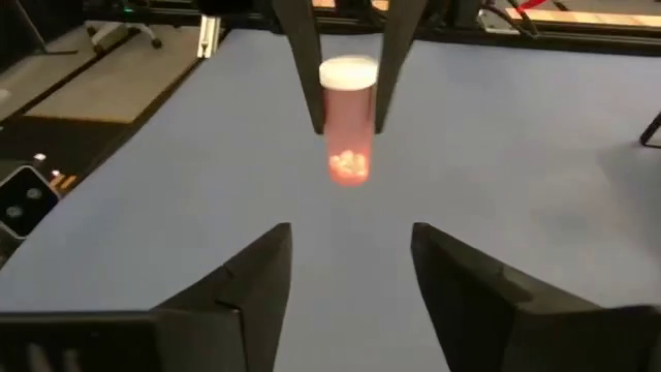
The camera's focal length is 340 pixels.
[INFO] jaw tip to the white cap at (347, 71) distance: 3 inches
